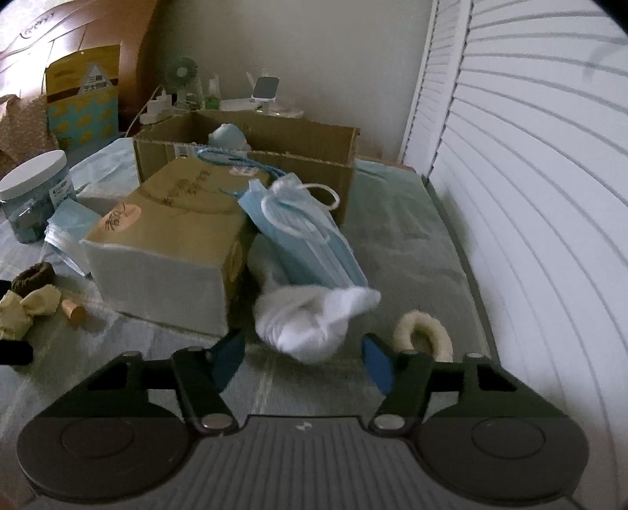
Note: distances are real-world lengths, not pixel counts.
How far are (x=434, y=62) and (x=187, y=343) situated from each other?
815 mm

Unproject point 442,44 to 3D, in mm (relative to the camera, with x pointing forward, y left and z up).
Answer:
(489, -335, 545)

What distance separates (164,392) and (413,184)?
0.377m

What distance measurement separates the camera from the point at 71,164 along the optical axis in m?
0.550

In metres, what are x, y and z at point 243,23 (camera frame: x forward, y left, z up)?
(0.682, 0.198, 0.801)

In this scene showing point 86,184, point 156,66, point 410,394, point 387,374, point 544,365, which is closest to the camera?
point 410,394

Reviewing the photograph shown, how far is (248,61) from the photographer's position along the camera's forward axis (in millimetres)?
770

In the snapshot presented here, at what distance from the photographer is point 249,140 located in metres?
0.349

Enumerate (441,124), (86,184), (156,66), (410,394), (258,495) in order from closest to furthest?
(258,495) → (410,394) → (86,184) → (441,124) → (156,66)

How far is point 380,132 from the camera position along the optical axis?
0.875m

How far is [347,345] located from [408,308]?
57 millimetres

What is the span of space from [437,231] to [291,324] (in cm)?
20.7

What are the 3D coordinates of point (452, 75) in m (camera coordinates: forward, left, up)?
(0.335, -0.231, 0.301)

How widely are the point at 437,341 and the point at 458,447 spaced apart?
0.134 metres

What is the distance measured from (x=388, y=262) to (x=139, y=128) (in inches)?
33.75

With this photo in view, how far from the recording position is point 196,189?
7.15 inches

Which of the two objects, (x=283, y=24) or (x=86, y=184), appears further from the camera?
(x=283, y=24)

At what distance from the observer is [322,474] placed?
0.128ft

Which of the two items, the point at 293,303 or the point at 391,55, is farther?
the point at 391,55

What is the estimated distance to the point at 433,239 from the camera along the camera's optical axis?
0.266 m

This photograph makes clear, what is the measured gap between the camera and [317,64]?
759 millimetres

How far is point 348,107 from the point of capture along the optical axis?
839mm

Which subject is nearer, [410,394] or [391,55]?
[410,394]
